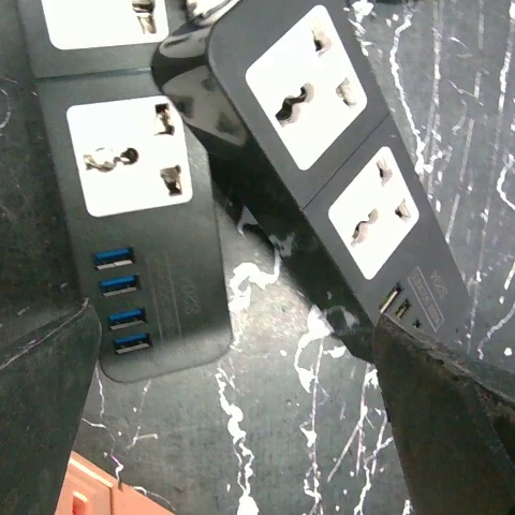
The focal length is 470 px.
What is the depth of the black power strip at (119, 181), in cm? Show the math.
True size ≈ 4.8 cm
Opposite edges: (60, 194), (207, 162)
Size in the image = sqrt((207 - 60)^2 + (194 - 162)^2) = 150 px
Distance = focal length * true size / size in the image = 470 * 4.8 / 150 = 15.0 cm
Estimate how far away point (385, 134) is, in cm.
15.4
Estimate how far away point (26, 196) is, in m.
0.168
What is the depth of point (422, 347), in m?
0.111
